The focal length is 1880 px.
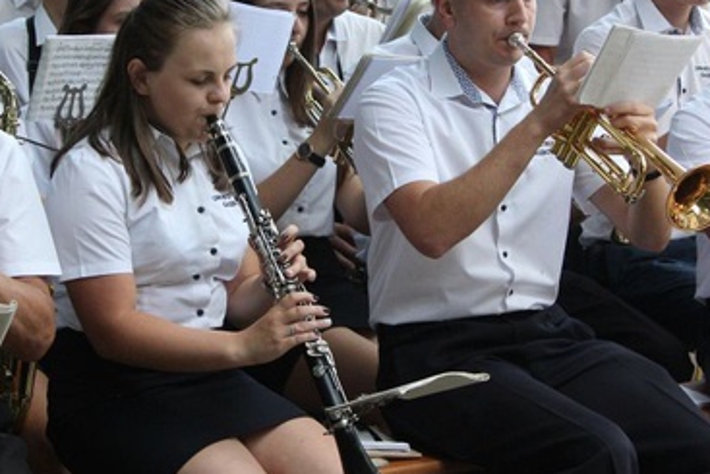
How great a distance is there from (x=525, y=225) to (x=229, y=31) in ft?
2.82

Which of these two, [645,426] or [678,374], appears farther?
[678,374]

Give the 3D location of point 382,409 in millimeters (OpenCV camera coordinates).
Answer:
(63, 402, 4396)

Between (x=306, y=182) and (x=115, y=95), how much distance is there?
0.76 metres

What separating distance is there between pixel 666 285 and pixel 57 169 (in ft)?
6.27

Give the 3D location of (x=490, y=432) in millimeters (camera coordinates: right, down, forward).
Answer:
(297, 429, 4147)

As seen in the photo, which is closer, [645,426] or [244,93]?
[645,426]

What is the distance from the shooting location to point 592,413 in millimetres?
4142

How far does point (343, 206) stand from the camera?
5.19 metres

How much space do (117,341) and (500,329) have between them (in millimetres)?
970

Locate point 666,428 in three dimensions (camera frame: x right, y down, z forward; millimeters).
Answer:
(691, 425, 4204)

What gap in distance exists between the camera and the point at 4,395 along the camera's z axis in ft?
12.6

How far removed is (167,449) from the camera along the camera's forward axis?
12.5 ft

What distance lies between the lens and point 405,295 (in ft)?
14.5

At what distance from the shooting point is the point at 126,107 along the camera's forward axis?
4.10 m

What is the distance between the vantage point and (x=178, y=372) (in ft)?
13.0

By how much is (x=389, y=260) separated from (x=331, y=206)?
799 millimetres

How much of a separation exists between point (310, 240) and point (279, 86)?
438 mm

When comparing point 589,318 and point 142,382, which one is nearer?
point 142,382

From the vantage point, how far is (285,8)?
5.13 m

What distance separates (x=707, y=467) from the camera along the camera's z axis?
4.19 meters
